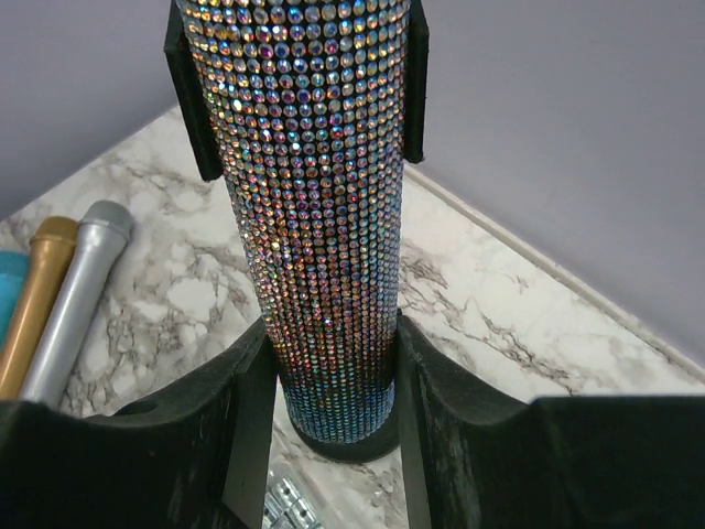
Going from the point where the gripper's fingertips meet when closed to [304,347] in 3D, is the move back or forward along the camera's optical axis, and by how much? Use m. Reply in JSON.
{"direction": "back", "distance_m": 0.043}

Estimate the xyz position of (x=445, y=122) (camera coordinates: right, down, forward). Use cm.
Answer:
(8.2, -13.1, 39.3)

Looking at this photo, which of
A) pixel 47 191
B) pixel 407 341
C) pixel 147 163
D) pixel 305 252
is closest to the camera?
pixel 305 252

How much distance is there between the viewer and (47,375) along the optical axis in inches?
14.78

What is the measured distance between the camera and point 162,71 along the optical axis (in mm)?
585

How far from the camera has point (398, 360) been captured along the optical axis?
0.328ft

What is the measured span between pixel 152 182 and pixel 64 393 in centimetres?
24.9

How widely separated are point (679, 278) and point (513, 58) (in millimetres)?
198

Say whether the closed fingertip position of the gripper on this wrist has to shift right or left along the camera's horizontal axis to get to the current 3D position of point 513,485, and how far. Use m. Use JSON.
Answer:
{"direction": "right", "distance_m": 0.017}

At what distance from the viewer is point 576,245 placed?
1.214ft

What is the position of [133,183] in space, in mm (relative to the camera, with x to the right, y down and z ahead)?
(-265, -100, 515)

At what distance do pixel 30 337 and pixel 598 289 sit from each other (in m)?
0.52

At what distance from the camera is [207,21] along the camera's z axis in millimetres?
64

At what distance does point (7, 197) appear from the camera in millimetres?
539

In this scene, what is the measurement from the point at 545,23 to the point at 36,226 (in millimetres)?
554

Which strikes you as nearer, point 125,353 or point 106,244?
point 125,353

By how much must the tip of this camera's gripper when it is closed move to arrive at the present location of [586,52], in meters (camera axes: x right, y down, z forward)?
(0.143, -0.146, 0.104)

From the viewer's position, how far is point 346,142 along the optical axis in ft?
0.23

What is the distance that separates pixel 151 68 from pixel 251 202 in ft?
2.00

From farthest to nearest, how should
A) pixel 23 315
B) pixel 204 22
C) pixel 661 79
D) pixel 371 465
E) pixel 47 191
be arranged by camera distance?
pixel 47 191 → pixel 23 315 → pixel 371 465 → pixel 661 79 → pixel 204 22

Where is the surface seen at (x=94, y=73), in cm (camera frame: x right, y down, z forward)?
(-32.3, -23.9, 52.9)

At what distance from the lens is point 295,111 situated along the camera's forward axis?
0.219 ft

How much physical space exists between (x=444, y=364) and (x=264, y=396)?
42mm

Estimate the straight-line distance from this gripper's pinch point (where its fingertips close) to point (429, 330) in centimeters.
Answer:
24.4

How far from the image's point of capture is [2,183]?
0.53 m

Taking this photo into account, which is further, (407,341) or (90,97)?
(90,97)

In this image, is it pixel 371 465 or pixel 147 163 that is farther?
pixel 147 163
